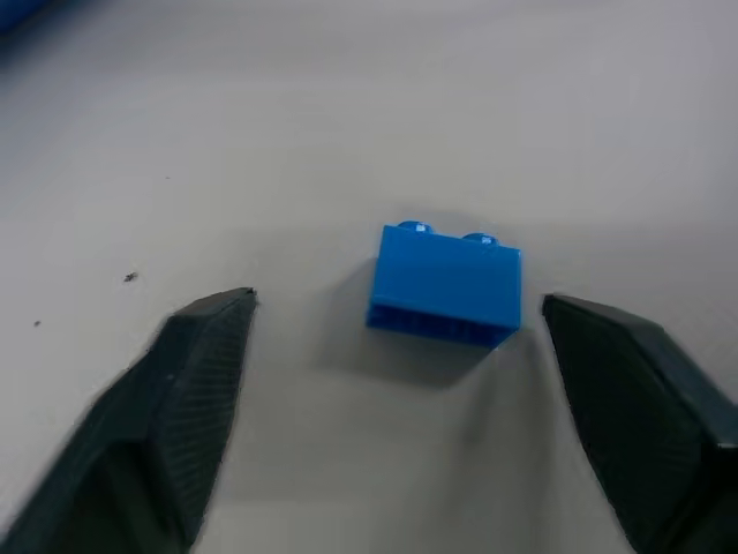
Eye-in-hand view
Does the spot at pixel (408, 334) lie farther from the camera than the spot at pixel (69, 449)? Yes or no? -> yes
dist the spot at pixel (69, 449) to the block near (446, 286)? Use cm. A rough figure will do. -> 7 centimeters
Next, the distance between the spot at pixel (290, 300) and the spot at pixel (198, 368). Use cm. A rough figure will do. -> 4 centimeters
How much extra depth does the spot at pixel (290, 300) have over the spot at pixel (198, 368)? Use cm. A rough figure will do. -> 4 centimeters
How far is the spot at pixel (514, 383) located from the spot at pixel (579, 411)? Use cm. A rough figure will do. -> 2 centimeters
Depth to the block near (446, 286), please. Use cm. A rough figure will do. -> 9 centimeters
